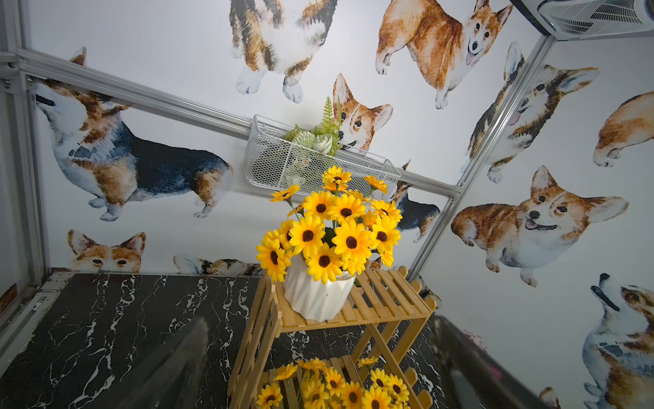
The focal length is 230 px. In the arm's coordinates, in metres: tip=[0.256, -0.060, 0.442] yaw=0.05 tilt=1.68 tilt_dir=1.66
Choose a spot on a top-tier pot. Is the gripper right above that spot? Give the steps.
Top-tier pot: at (315, 297)
Where the gripper would land: below the picture
Offset right in the picture ≈ 0.037 m
Offset up in the picture ≈ 0.153 m
Picture right, in the arm's axes = (cos(yaw), sin(yaw)) = (cos(0.05), sin(0.05)) = (0.999, 0.050)
Picture up, in the arm's axes = (-sin(yaw), cos(yaw)) = (-0.050, 0.999)
Move = offset right × picture right + offset up × picture up = 0.037 × (0.999, 0.050) + 0.153 × (-0.050, 0.999) = (0.029, 0.155) m
New position = tip + move = (0.256, -0.060) + (0.029, 0.155) = (0.285, 0.095) m
Length of the move = √(0.029² + 0.155²) = 0.158 m
Lined up (within 0.02 m)? 0.158 ≥ 0.02, so no
